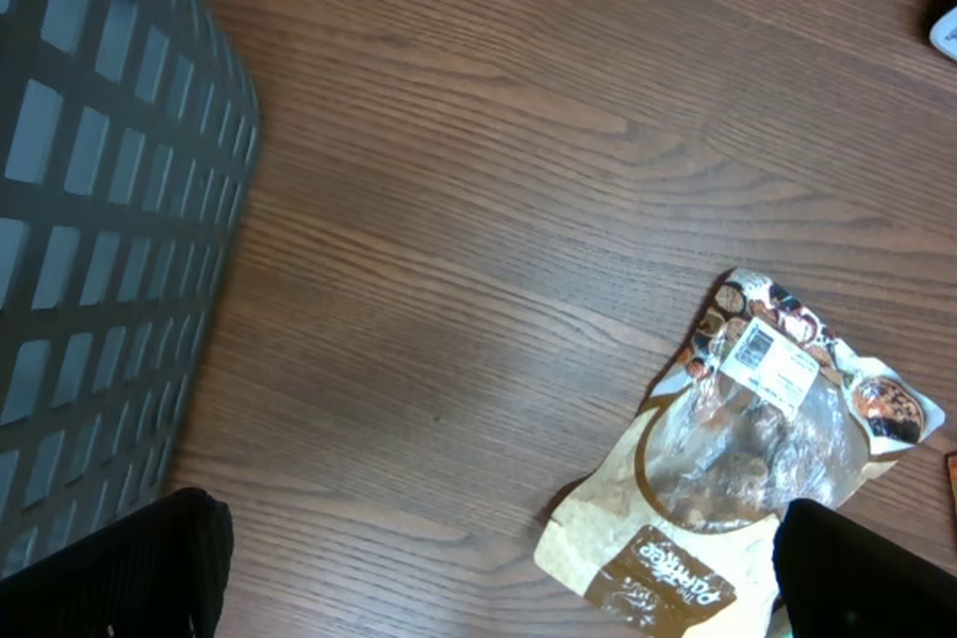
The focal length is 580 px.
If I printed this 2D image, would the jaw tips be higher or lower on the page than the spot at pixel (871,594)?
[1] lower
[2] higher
[2]
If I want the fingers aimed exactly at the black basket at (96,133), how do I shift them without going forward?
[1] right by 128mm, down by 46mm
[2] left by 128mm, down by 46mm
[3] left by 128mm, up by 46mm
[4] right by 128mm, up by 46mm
[3]
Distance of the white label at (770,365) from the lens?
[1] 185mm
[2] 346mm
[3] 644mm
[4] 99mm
[2]
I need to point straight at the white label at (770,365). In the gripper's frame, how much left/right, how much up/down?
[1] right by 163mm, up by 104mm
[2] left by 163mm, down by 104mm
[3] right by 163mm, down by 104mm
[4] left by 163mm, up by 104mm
[3]
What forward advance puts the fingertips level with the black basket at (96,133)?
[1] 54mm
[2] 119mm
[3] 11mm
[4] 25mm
[2]
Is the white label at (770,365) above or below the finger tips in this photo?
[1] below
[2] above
[2]
